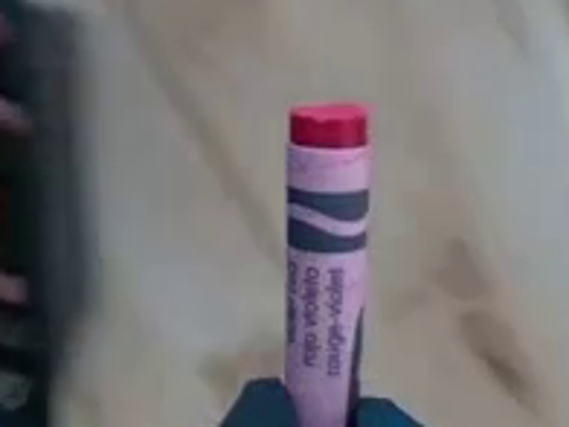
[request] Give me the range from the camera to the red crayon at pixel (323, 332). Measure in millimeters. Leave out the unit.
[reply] 98
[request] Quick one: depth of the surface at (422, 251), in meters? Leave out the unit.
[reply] 0.243
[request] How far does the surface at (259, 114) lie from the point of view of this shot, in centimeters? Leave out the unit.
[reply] 24.1
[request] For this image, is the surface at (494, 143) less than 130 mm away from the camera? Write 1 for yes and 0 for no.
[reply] 0
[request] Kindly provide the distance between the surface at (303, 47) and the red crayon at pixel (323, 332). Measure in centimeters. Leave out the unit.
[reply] 14.3
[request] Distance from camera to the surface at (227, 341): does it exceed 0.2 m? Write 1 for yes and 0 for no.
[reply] 1
